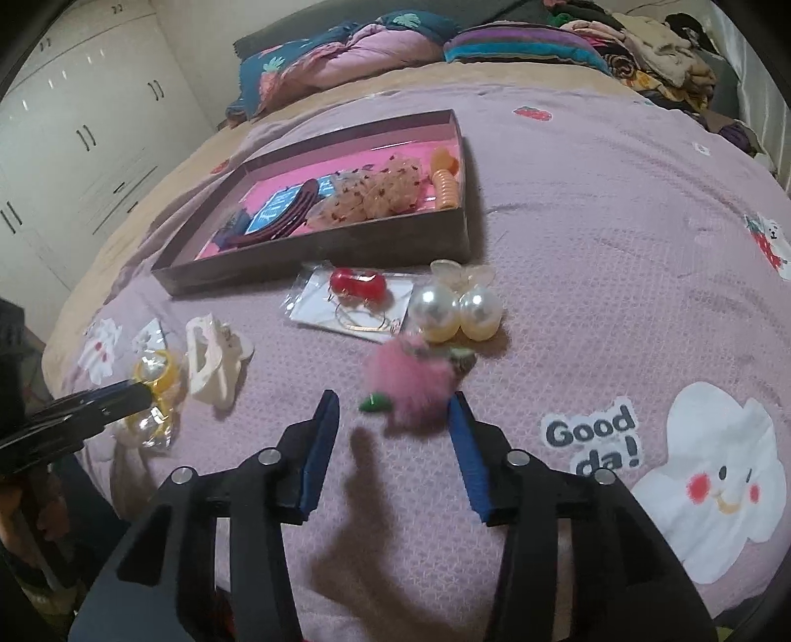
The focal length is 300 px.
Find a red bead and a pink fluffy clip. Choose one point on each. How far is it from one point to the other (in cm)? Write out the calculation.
Red bead: pixel (364, 284), depth ≈ 16.6 cm
Pink fluffy clip: pixel (410, 382), depth ≈ 12.4 cm
Offset in the image plane ≈ 5.2 cm
Depth offset = 16.6 - 12.4 = 4.2 cm
Distance = √(offset in the image plane² + depth offset²) = √(5.2² + 4.2²) = 6.7 cm
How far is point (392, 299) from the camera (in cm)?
17.5
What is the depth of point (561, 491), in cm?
6.4
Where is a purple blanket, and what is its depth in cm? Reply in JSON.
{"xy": [641, 348], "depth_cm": 11.5}
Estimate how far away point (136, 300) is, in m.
0.280
